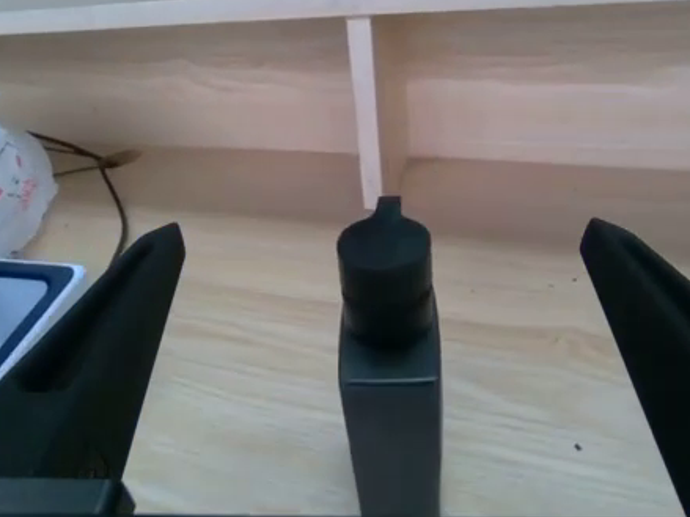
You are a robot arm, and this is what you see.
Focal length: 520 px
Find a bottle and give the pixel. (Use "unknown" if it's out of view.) (389, 401)
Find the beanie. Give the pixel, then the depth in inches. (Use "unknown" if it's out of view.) unknown
